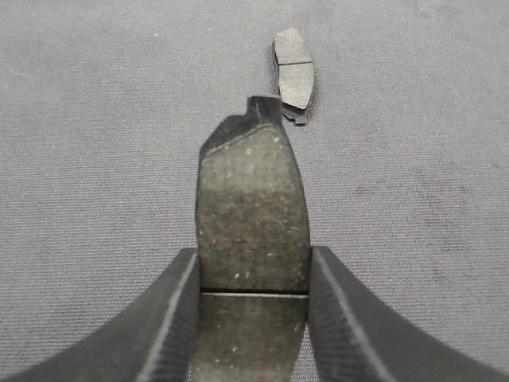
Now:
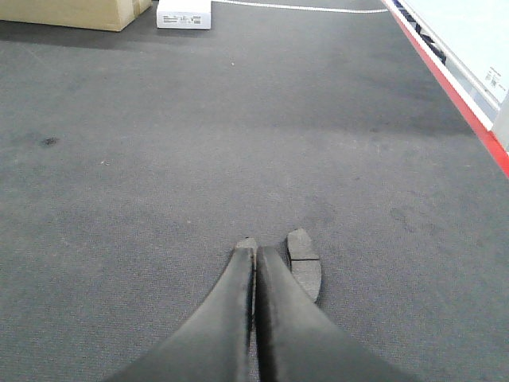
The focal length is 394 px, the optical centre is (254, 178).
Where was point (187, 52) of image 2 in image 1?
out of view
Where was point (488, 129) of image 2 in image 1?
out of view
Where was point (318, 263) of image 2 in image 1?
[311, 65]
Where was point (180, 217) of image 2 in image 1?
[144, 30]
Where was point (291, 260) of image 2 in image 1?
[279, 65]
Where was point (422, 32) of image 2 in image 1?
out of view
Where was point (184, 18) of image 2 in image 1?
out of view
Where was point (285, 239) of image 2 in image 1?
[273, 42]
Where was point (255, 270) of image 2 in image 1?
on the gripper
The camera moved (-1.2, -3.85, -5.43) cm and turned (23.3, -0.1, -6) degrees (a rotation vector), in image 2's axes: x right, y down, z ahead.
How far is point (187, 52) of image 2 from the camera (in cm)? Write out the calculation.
In image 1: out of view, so can't triangulate
Depth ≈ 91.7 cm
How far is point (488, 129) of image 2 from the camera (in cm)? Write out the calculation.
In image 1: out of view, so can't triangulate
Depth ≈ 72.0 cm
